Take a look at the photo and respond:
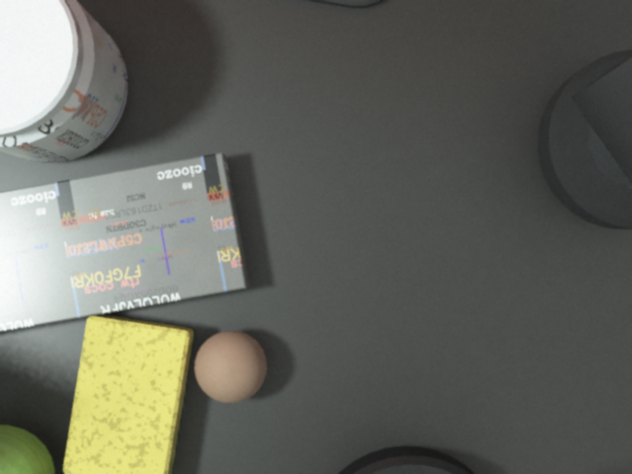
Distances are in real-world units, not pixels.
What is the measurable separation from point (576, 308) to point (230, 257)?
20.1 cm

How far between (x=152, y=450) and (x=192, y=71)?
21.6 centimetres

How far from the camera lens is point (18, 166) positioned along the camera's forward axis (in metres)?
0.56

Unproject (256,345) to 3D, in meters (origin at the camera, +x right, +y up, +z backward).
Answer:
(-0.033, -0.059, -0.529)

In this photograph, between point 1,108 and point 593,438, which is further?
point 593,438

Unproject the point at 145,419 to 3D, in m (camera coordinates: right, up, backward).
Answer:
(-0.093, -0.099, -0.526)

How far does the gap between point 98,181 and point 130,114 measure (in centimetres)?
5.0

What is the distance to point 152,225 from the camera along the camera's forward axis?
530mm

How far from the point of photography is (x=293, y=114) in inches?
21.95

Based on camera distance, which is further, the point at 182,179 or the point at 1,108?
the point at 182,179

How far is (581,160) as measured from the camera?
20.55 inches

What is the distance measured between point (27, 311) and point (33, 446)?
73 mm

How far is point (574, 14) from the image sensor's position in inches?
21.99

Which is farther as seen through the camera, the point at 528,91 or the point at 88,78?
the point at 528,91

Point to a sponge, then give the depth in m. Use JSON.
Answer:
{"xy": [128, 396], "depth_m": 0.526}

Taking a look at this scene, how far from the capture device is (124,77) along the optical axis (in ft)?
1.79

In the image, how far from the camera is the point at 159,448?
52.5 cm

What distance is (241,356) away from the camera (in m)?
0.52
